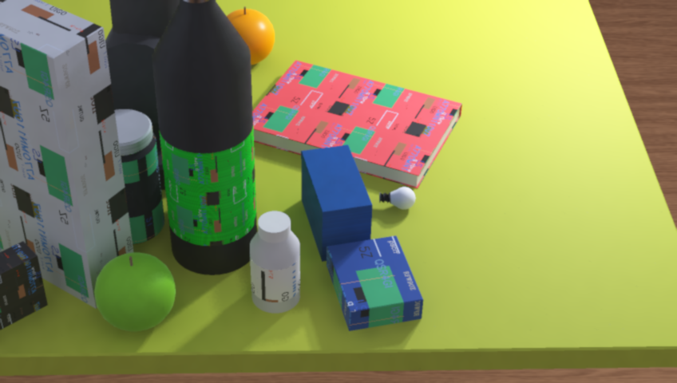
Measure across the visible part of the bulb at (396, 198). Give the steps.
True size ≈ 3.7 cm
Edge pixels: (379, 198), (414, 198)
Apparent size = 414 - 379 = 35 px
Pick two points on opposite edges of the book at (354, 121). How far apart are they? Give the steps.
True size ≈ 21.8 cm
Edge pixels: (265, 96), (441, 146)
Apparent size = sqrt((441 - 265)^2 + (146 - 96)^2) = 183 px
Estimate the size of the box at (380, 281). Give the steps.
True size ≈ 7.6 cm
Edge pixels: (334, 289), (412, 276)
Apparent size = sqrt((412 - 334)^2 + (289 - 276)^2) = 79 px
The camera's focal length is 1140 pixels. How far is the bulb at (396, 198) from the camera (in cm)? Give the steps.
Depth = focal length * true size / apparent size = 1140 * 3.7 / 35 = 120.5 cm
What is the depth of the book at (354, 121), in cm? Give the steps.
Depth = focal length * true size / apparent size = 1140 * 21.8 / 183 = 135.8 cm
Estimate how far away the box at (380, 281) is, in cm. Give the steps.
Depth = focal length * true size / apparent size = 1140 * 7.6 / 79 = 109.7 cm
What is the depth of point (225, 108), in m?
1.01
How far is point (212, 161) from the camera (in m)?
1.04
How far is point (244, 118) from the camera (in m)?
1.04
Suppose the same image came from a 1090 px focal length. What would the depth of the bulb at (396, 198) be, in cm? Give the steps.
Depth = focal length * true size / apparent size = 1090 * 3.7 / 35 = 115.2 cm
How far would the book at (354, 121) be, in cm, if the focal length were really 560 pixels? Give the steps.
Depth = focal length * true size / apparent size = 560 * 21.8 / 183 = 66.7 cm
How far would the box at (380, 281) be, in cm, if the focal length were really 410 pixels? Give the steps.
Depth = focal length * true size / apparent size = 410 * 7.6 / 79 = 39.4 cm
